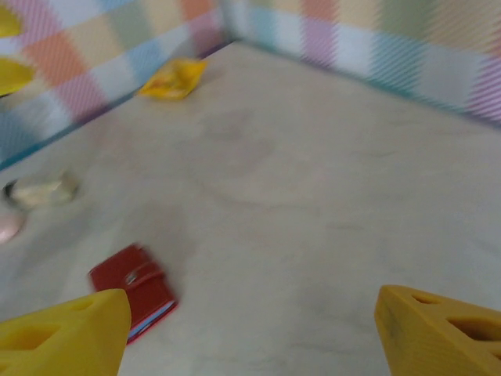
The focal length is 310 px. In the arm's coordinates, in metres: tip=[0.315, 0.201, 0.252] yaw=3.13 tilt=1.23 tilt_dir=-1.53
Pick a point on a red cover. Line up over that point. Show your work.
Red cover: pixel (131, 270)
Spot straight below the gripper: below the image
Error right in the image ~ -0.173 m
Error up in the image ~ 0.145 m
Image right, in the arm's axes = (cos(yaw), sin(yaw)) = (cos(3.13), sin(3.13)) = (-1.000, 0.012)
Image up, in the arm's axes = (-sin(yaw), cos(yaw)) = (-0.012, -1.000)
Move = error right * image right + error up * image up = -0.173 * (-1.000, 0.012) + 0.145 * (-0.012, -1.000) = (0.171, -0.147) m
Goal = tip + move = (0.315, 0.201) + (0.171, -0.147) = (0.486, 0.054) m
Length of the move = sqrt(0.171**2 + (-0.147)**2) = 0.225 m
Lined up already (within 0.02 m)? 0.225 >= 0.02, so no
